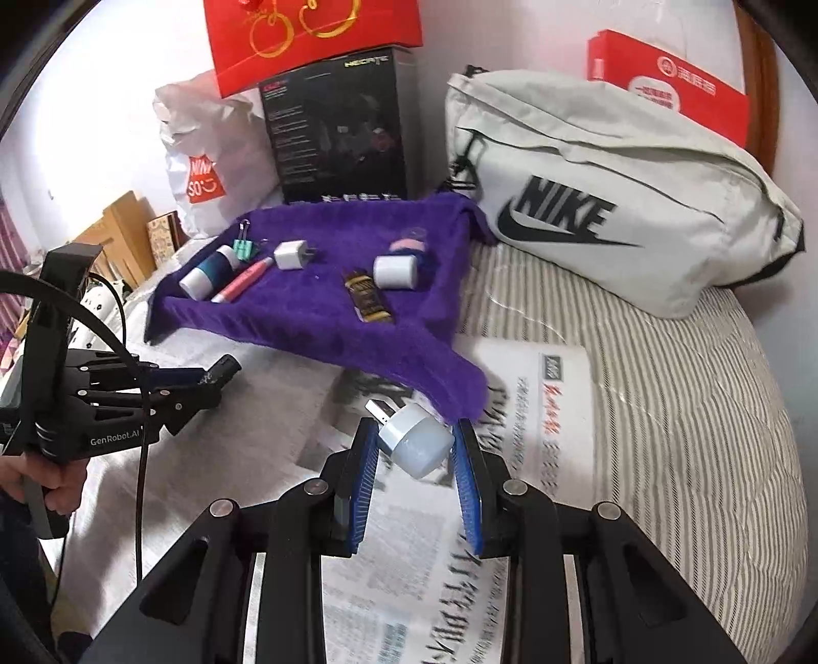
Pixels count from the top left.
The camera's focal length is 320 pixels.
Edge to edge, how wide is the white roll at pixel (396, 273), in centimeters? 3.7
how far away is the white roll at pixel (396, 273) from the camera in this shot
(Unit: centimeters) 25.4
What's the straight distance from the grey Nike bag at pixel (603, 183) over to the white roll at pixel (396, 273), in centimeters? 19.4
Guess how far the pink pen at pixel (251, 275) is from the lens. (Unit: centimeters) 30.5
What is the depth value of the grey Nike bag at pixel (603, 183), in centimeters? 19.9
